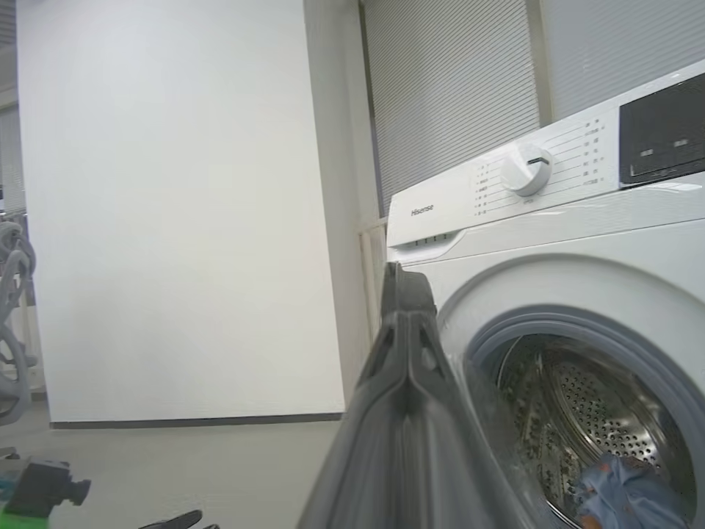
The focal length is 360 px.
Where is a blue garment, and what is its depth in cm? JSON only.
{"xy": [626, 498], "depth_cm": 39.6}
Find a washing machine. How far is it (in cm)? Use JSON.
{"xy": [636, 248], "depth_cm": 29.2}
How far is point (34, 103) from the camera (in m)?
1.757
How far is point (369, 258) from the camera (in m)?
1.800
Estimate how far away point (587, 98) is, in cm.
104.5
